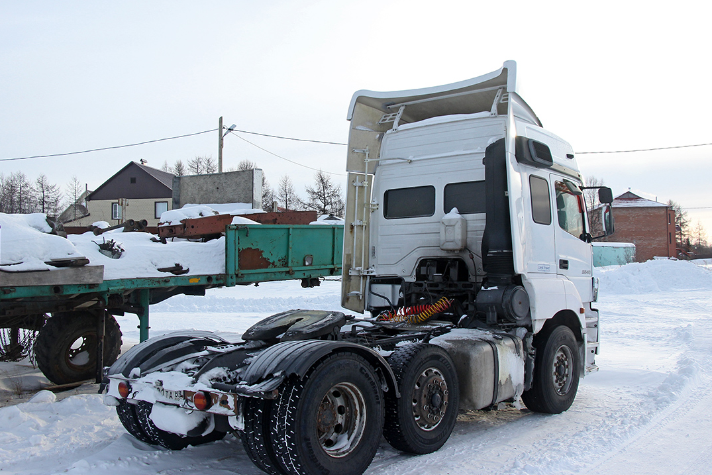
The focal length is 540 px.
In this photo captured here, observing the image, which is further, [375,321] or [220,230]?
[220,230]

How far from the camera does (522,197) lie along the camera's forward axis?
5516 millimetres

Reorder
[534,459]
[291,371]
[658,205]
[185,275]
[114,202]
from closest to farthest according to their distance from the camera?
[291,371] < [534,459] < [185,275] < [114,202] < [658,205]

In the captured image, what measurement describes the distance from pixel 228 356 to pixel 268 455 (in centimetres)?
85

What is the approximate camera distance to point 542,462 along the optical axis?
165 inches

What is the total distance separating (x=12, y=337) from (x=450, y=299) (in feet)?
22.0

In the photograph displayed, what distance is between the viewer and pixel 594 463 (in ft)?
13.7

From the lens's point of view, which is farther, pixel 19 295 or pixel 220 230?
pixel 220 230

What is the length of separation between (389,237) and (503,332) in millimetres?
1844

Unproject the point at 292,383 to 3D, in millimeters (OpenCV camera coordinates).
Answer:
(-416, 959, 3574)

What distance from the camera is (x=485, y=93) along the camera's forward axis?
6249 millimetres

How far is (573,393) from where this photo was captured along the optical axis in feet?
19.5

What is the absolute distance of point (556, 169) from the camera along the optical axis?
6200mm

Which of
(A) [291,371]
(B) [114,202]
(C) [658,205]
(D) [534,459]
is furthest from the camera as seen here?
(C) [658,205]

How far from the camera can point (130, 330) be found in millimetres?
12067

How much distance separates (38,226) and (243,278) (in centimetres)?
257

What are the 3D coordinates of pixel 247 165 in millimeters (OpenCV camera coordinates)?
(-12815, -8452, 64362)

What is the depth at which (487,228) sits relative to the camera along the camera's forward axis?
216 inches

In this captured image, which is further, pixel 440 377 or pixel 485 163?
pixel 485 163

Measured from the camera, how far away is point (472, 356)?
476 cm

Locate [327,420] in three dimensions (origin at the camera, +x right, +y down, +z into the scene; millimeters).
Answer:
(-195, 1257, 3748)

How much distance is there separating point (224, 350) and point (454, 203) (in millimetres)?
3059

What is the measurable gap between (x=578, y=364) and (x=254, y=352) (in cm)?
381
